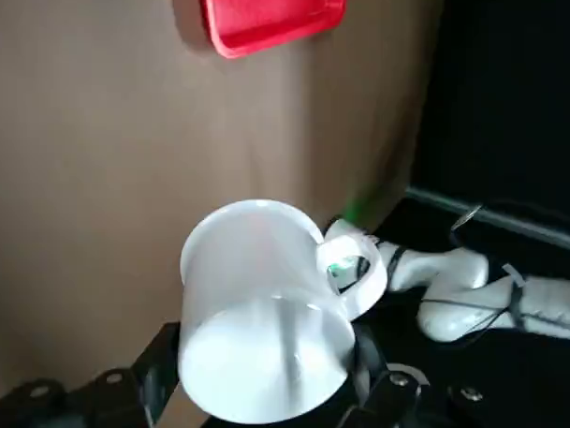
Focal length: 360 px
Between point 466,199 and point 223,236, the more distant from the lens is point 466,199.
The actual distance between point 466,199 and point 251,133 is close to 112.0 centimeters.
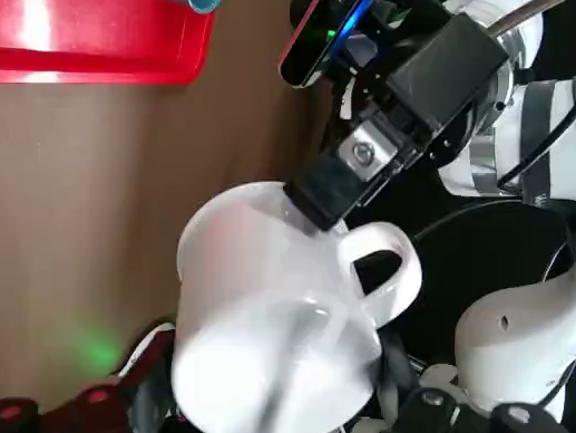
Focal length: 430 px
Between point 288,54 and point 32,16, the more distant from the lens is point 32,16.
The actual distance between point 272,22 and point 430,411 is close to 79.8 centimeters.
